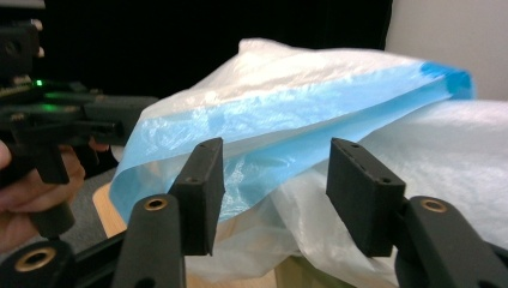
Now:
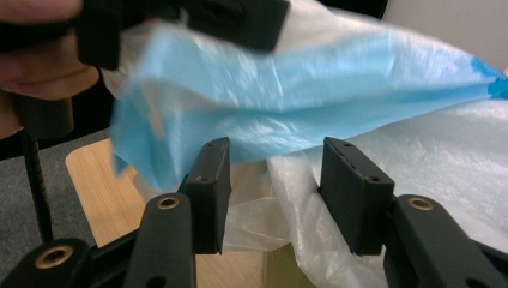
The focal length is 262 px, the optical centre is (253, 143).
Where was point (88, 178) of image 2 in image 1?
[112, 212]
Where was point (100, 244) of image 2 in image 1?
hidden
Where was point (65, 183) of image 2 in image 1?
[93, 216]
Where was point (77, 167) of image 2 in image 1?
[103, 203]
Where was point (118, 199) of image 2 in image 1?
hidden
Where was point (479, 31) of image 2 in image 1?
[491, 34]
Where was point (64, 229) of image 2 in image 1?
hidden
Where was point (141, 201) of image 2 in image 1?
hidden
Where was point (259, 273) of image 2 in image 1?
out of view
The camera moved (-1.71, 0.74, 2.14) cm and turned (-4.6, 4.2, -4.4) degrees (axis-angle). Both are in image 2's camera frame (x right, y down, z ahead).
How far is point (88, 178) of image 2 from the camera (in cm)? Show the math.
Same point in image 1: (112, 212)
Lens distortion: small
With the camera's turn undone = (112, 212) rotated by (4.6, -4.2, 4.4) degrees = (84, 180)
Disparity in x = 84 − 88 = -4 px, too small to triangulate
Estimated depth ≈ 35.7 cm
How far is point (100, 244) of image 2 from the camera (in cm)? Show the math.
Same point in image 1: hidden, so can't triangulate
Estimated depth ≈ 28.6 cm
